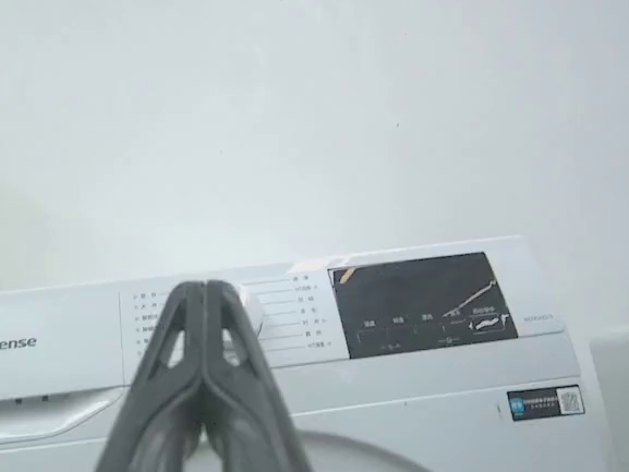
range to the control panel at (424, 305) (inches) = 19.7
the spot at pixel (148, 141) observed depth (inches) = 34.7
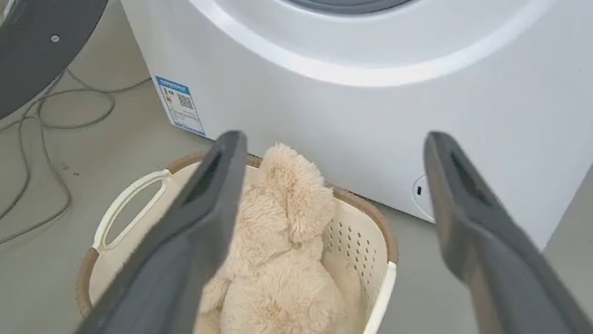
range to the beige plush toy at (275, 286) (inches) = 18.7
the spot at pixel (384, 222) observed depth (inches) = 18.5
